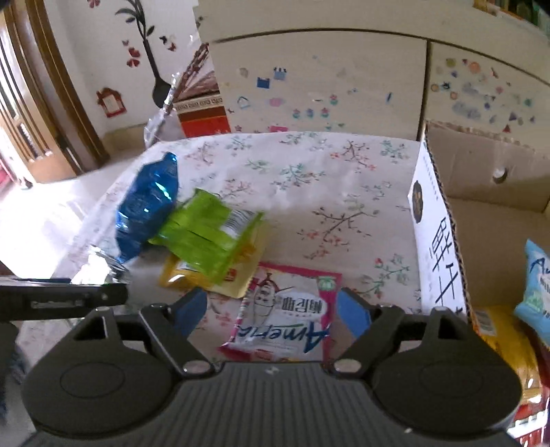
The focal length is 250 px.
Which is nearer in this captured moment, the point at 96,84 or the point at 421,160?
the point at 421,160

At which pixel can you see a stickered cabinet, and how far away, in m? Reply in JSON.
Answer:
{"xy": [320, 76], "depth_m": 0.255}

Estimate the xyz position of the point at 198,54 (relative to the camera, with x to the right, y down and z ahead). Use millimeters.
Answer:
(-212, -505, 582)

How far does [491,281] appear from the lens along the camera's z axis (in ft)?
0.473

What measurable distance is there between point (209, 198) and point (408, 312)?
0.181 metres

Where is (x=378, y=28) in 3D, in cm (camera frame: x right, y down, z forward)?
(11.1, -21.3, 18.9)

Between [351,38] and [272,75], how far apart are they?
0.106m

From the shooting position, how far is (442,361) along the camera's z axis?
0.051 meters

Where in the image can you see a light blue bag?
(536,285)

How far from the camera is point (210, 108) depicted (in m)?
0.506

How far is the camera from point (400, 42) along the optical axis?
193 millimetres

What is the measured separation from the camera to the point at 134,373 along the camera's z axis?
0.049m

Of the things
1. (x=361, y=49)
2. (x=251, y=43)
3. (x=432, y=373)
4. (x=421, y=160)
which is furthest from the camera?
(x=251, y=43)

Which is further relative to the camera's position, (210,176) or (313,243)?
(210,176)

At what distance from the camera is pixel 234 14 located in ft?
0.699

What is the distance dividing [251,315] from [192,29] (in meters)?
0.847

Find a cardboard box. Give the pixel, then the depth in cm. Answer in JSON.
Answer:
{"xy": [481, 179], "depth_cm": 17.5}

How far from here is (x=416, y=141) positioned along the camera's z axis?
0.273 metres

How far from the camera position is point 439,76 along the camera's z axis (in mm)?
204

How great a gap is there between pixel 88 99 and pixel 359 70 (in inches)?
47.14
